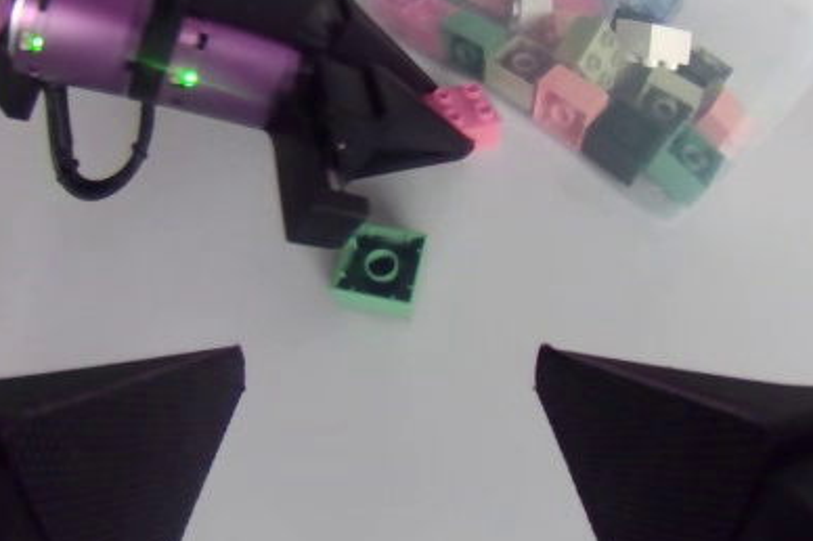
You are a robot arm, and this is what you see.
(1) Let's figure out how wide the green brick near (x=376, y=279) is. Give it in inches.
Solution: 1.3 in
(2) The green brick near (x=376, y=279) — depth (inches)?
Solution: 7.3 in
